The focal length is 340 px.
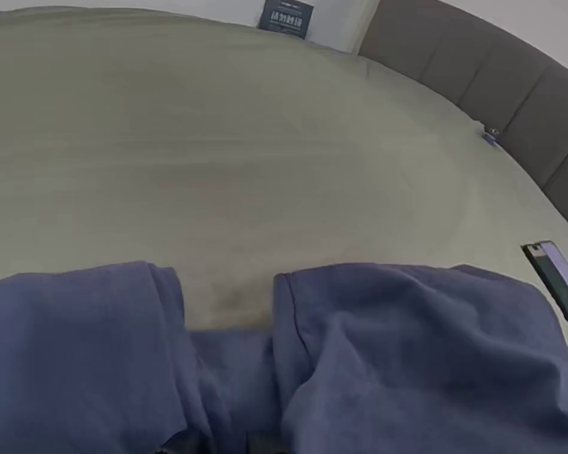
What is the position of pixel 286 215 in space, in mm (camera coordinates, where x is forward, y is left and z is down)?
(220, -2, -8)

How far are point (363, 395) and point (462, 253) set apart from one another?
0.227 metres

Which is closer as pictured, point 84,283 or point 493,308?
point 84,283

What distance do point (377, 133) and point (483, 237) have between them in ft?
0.601

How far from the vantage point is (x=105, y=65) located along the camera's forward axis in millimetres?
320

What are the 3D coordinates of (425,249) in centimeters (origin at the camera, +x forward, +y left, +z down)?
(26.7, -11.7, 1.5)

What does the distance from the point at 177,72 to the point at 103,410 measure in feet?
1.207

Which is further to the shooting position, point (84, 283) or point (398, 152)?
point (398, 152)

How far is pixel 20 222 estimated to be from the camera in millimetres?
135

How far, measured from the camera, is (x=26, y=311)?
0.272 ft

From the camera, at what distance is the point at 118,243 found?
5.93 inches

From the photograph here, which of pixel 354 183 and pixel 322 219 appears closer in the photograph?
pixel 322 219

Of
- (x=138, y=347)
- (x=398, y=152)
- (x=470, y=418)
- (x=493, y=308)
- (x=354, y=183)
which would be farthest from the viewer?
(x=398, y=152)

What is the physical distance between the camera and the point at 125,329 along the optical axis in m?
0.095

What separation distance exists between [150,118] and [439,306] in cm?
24.1

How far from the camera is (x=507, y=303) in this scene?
160 millimetres

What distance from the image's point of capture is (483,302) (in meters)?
0.158

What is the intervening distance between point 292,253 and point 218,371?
0.310ft

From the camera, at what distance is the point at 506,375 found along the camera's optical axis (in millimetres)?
126

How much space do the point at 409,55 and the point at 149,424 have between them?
112.5cm

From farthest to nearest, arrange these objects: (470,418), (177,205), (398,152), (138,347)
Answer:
(398,152)
(177,205)
(470,418)
(138,347)

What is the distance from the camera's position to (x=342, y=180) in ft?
0.943

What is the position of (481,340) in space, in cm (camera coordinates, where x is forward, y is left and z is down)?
(13.4, -9.2, 4.6)
